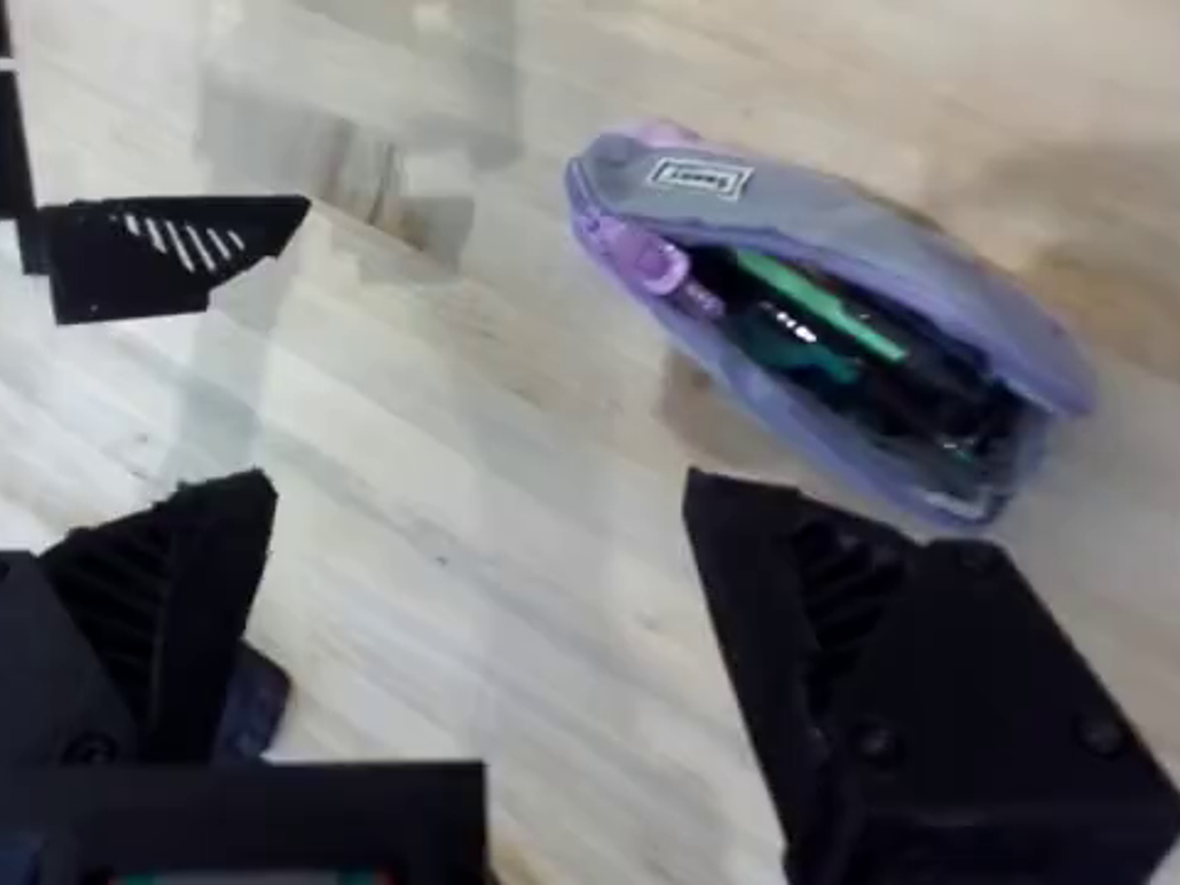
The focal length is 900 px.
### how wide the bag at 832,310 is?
0.093 m

